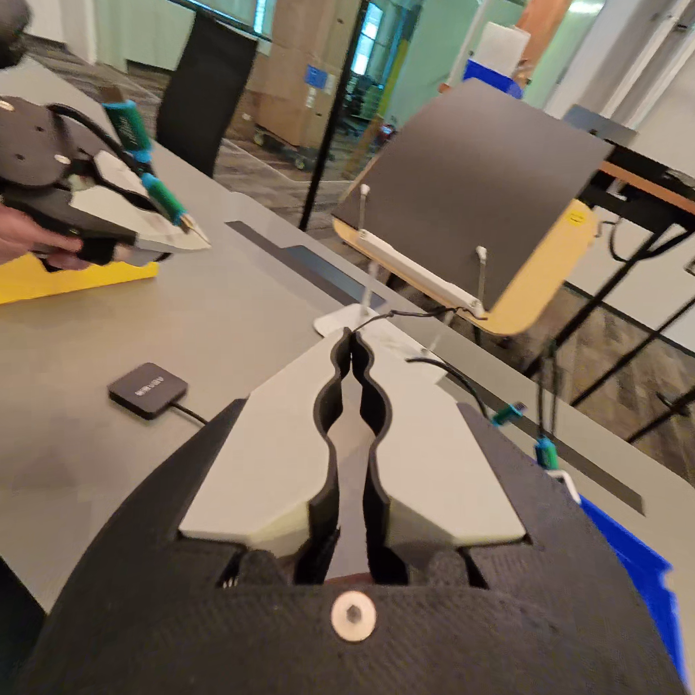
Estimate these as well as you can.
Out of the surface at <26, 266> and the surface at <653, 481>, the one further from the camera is the surface at <653, 481>.
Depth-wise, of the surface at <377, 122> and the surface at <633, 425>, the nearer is the surface at <633, 425>.
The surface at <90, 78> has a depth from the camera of 3.67 m.
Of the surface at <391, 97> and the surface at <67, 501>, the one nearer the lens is the surface at <67, 501>.
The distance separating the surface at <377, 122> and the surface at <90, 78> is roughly 2.82 m.
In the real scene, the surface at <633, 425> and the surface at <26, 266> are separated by 2.90 m, point to point.
